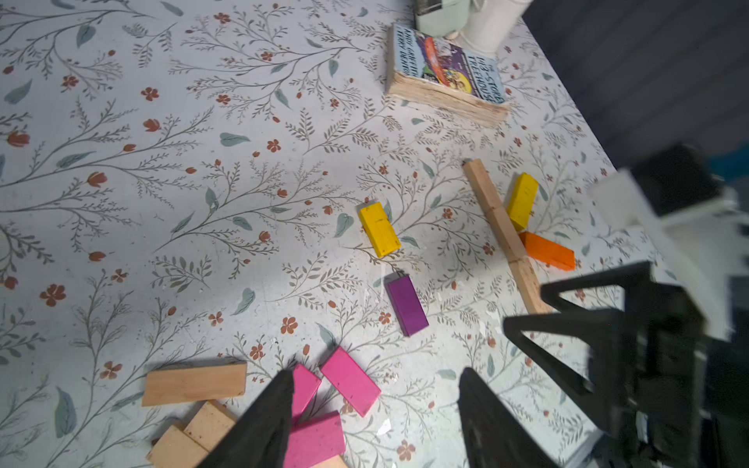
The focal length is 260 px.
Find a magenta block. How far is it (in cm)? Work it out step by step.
Position in the image: (349, 379)
Edge pixels: (329, 358), (372, 405)
Apparent size = sqrt((372 - 329)^2 + (405 - 358)^2) = 64 px
Real size: about 6.0 cm
Distance = focal length * real size / apparent size = 260 * 6.0 / 64 = 24.4 cm
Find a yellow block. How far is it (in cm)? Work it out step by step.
Position in the image: (378, 228)
Edge pixels: (367, 206), (390, 253)
Apparent size = sqrt((390 - 367)^2 + (253 - 206)^2) = 52 px
Real size: about 6.0 cm
Distance = focal length * real size / apparent size = 260 * 6.0 / 52 = 30.0 cm
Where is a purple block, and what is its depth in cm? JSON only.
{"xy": [404, 298], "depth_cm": 29.8}
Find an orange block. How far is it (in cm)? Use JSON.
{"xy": [542, 249], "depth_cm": 37.9}
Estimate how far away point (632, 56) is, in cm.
47.1
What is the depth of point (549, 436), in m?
0.31
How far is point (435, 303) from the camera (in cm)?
32.3
